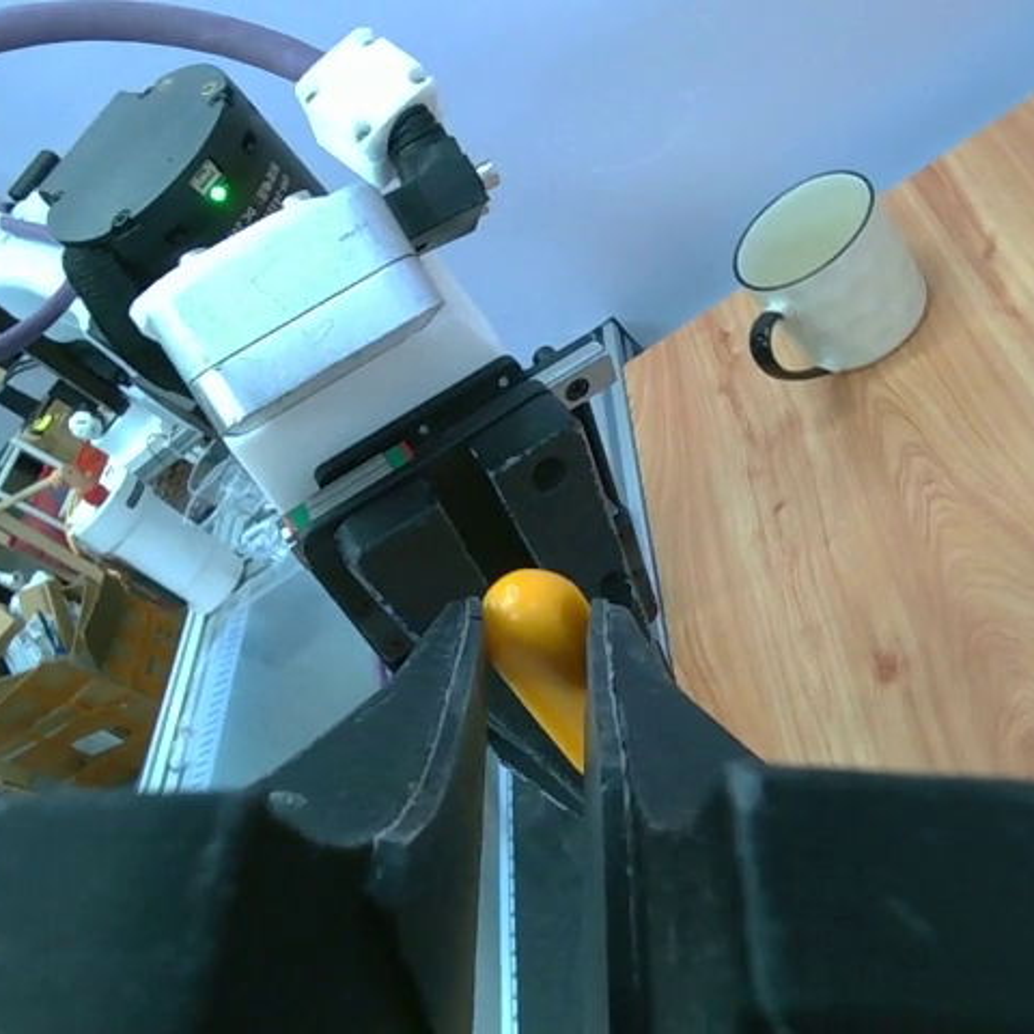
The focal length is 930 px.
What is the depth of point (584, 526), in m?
0.194
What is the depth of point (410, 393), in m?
0.191
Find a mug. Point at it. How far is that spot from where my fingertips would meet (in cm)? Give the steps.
Where the fingertips would meet: pixel (494, 623), depth ≈ 14.9 cm
Mug: pixel (823, 263), depth ≈ 50.6 cm
Ahead = object depth - fingertip depth = 50.6 - 14.9 = 35.7 cm
Right of the fingertips ≈ 16.7 cm
Down from the fingertips ≈ -15.4 cm
Total distance = √(ahead² + right² + down²) = √(35.7² + 16.7² + (-15.4)²) = 42.3 cm
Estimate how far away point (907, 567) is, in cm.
47.2
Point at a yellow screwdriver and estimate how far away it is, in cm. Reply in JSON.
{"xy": [537, 612], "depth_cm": 13.2}
